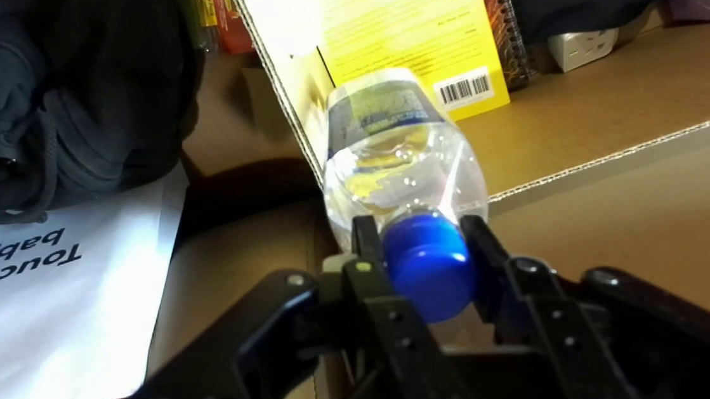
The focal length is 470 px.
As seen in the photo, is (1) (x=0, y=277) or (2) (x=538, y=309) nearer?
(2) (x=538, y=309)

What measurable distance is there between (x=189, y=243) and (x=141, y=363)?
0.166m

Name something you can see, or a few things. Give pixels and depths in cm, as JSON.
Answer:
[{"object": "spiral notebook", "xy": [504, 33], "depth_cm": 43.0}, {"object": "white socket block", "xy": [582, 47], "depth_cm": 43.9}]

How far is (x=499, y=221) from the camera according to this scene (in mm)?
287

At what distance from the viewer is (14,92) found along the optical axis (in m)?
0.314

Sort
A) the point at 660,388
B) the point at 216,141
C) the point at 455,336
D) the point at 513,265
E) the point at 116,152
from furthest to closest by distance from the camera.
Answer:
the point at 216,141, the point at 116,152, the point at 455,336, the point at 513,265, the point at 660,388

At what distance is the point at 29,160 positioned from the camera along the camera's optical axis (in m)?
0.317

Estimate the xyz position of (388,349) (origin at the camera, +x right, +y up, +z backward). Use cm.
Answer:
(0.6, -2.8, -8.8)

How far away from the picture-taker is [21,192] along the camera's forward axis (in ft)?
1.050

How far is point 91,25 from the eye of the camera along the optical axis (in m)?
0.318

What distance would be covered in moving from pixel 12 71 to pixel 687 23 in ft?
1.838

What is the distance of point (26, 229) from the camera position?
36.4 cm

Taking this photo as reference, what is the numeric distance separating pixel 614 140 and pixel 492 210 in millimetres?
90

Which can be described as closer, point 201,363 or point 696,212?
point 201,363

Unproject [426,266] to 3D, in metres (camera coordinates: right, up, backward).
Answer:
(0.022, -0.021, -0.147)

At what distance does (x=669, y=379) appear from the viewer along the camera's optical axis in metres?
0.107

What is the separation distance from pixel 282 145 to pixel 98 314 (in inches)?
11.53

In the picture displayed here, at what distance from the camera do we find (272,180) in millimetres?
542
